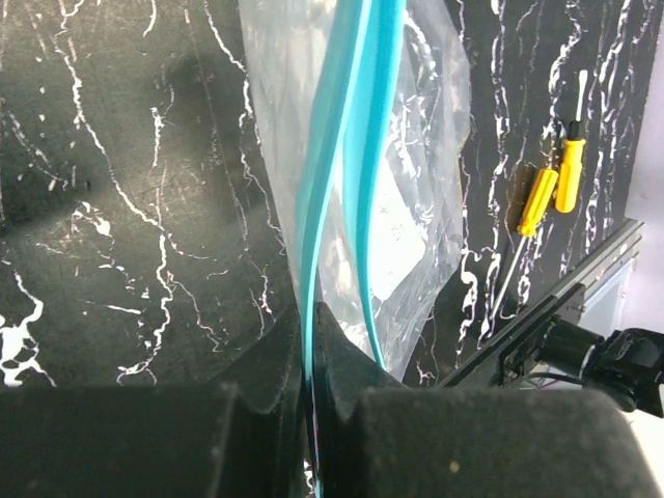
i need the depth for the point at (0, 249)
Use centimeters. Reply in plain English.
18.1cm.
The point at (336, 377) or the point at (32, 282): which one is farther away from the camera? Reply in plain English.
That would be the point at (32, 282).
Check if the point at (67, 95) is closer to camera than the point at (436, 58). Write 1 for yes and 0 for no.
1
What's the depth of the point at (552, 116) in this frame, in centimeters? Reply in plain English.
Around 44.6cm.
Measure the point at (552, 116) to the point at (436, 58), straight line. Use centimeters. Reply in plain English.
About 20.3cm apart.
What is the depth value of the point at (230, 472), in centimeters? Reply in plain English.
3.4cm or so.
